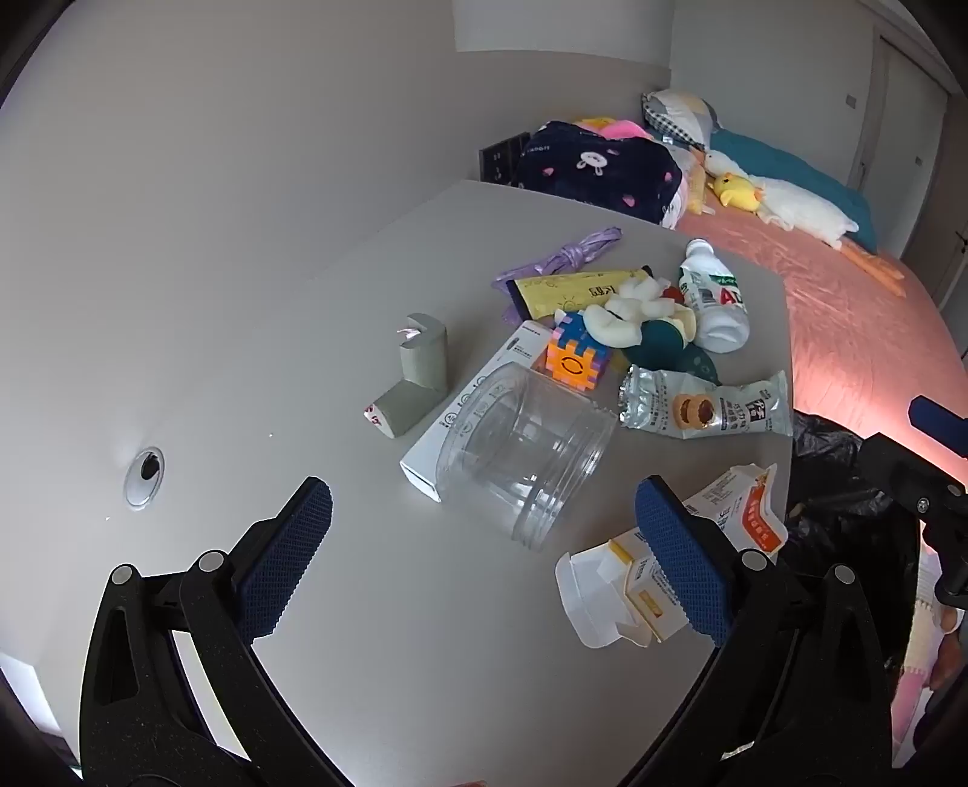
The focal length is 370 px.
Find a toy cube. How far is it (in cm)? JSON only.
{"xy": [572, 360], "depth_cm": 25.2}
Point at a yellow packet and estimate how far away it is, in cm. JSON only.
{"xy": [574, 290], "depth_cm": 30.7}
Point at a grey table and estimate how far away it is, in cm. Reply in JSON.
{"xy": [376, 630], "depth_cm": 17.1}
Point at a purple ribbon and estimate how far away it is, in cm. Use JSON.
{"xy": [569, 255], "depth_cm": 33.9}
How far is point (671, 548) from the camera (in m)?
0.082
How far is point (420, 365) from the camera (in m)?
0.228
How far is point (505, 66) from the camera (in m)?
0.462
